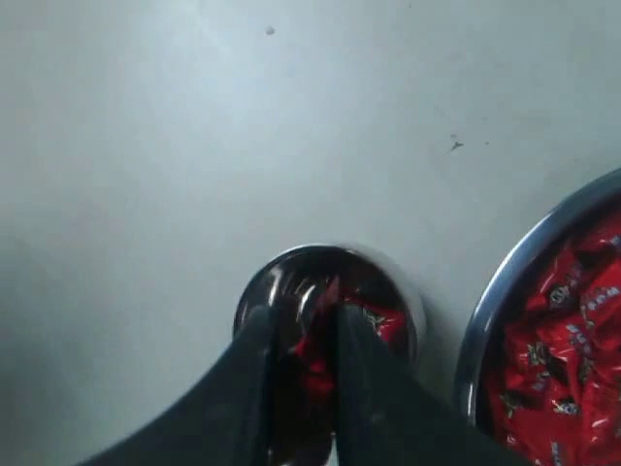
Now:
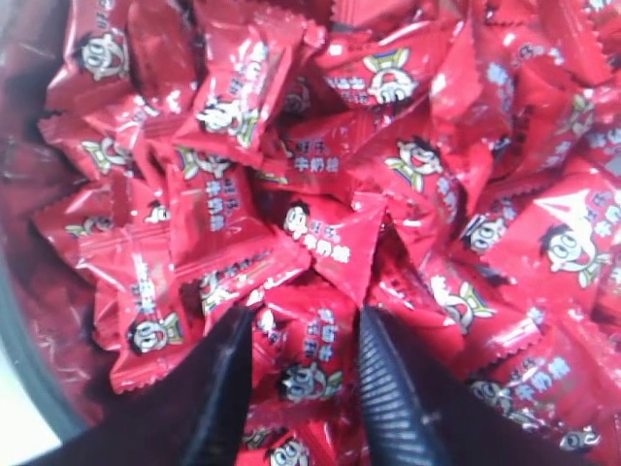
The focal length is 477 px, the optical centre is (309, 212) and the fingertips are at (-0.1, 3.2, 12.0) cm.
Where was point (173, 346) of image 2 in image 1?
out of view
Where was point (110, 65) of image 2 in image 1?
[561, 302]
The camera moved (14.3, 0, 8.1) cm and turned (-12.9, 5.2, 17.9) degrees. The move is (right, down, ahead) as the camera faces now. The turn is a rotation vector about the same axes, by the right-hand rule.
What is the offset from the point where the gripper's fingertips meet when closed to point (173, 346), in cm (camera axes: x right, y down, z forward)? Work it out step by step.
In image 1: out of view, so can't triangulate
Depth by eye ≈ 13.5 cm
Right of the camera = (x - centre x) × depth / focal length = (173 - 309) × 13.5 / 477 = -3.8 cm
Down from the camera = (y - centre y) × depth / focal length = (346 - 212) × 13.5 / 477 = 3.8 cm
Offset = (right, down, depth) - fingertips = (-3.8, 3.8, 13.5) - (-0.1, 3.2, 12.0) = (-3.7, 0.6, 1.5) cm
If I closed now, would that point be between the fingertips? maybe
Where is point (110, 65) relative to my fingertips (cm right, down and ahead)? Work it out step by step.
In image 1: (561, 302)
Lens distortion: small
Corrected for the turn = (561, 302) rotated by (12.9, -5.2, -17.9) degrees = (507, 122)
Parallax in x = 507 - 110 = 397 px
Pixels from centre = 507 - 309 = 198 px
Depth = (focal length × move right - pixels from centre × move ahead) / parallax = (477 × 14.3 - 198 × 8.1) / 397 = (6821.1 - 1603.8) / 397 = 5217.3 / 397 = 13.1 cm
Right of the camera = (x - centre x) × depth / focal length = (110 - 309) × 13.1 / 477 = -5.5 cm
Down from the camera = (y - centre y) × depth / focal length = (65 - 212) × 13.1 / 477 = -4.0 cm
Offset = (right, down, depth) - fingertips = (-5.5, -4.0, 13.1) - (-0.1, 3.2, 12.0) = (-5.4, -7.2, 1.1) cm
If I closed now, would that point be between the fingertips? no
